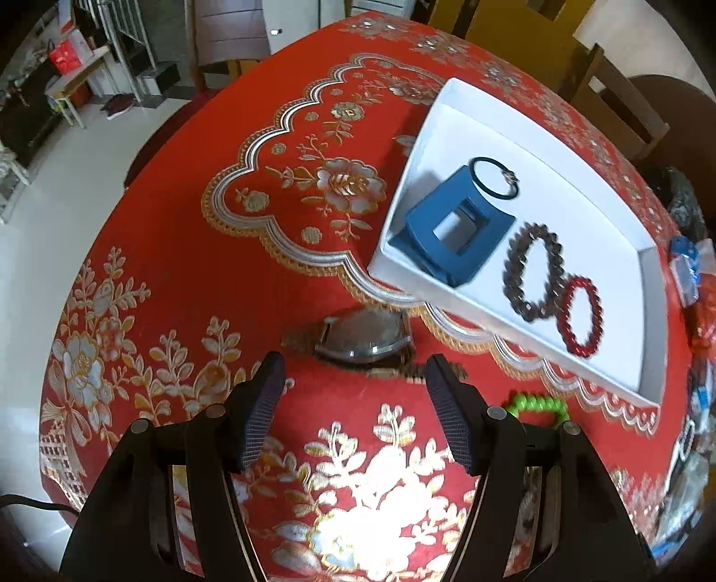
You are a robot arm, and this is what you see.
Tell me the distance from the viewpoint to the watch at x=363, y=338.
Depth: 11.9 cm.
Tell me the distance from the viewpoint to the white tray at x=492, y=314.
Depth: 12.3 cm.
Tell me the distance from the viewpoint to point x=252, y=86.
Depth: 19.2 cm.
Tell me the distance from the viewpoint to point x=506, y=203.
Depth: 18.2 cm.
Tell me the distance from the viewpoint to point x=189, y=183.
Depth: 15.6 cm.
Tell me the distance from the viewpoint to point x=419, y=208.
Depth: 13.1 cm.
